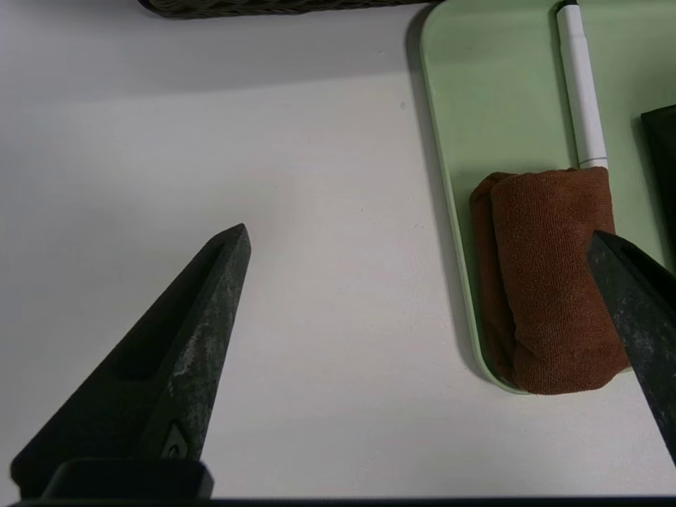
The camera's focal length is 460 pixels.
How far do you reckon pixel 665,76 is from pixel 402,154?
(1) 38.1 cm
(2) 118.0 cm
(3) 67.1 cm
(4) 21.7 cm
4
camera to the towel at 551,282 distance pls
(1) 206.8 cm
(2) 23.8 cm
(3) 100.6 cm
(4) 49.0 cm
2
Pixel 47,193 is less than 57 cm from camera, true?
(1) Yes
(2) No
1
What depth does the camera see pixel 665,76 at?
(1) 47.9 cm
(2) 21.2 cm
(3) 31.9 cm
3
